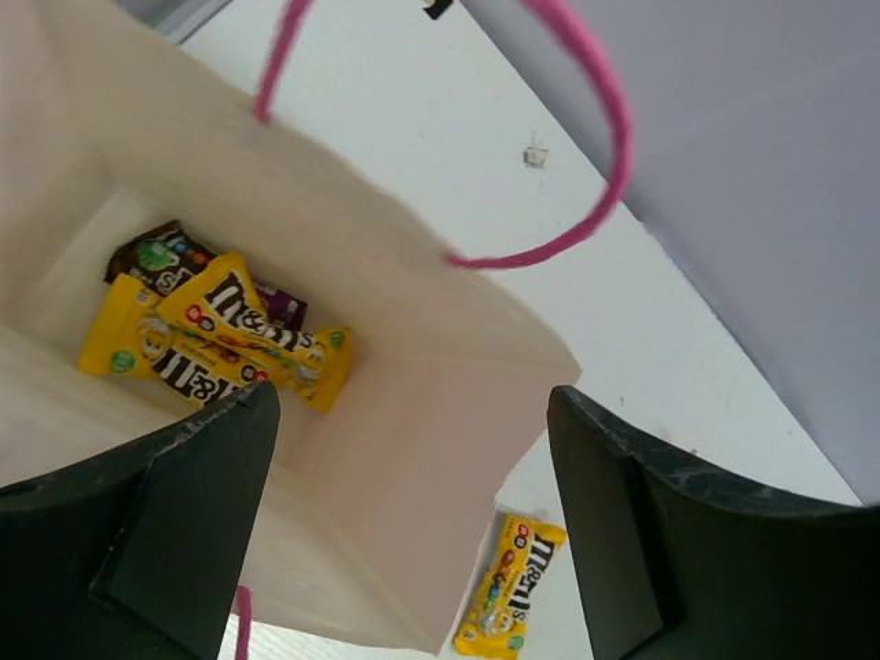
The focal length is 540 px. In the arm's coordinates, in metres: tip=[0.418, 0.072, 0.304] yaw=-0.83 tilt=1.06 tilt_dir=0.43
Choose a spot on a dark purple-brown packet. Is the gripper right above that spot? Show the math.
Dark purple-brown packet: at (158, 255)
Going straight down, the gripper lands at: (239, 390)
Offset right in the picture ~ -0.059 m
Offset up in the picture ~ 0.091 m
Picture right, in the arm's axes = (cos(yaw), sin(yaw)) = (cos(-0.83), sin(-0.83)) = (0.675, -0.738)
Picture up, in the arm's axes = (-sin(yaw), cos(yaw)) = (0.738, 0.675)
Move = offset right * picture right + offset up * picture up = -0.059 * (0.675, -0.738) + 0.091 * (0.738, 0.675) = (0.027, 0.105) m
New position = tip + move = (0.418, 0.072) + (0.027, 0.105) = (0.445, 0.177) m
Length of the move = sqrt(0.027**2 + 0.105**2) = 0.108 m
Lined up (within 0.02 m)? 0.108 >= 0.02, so no
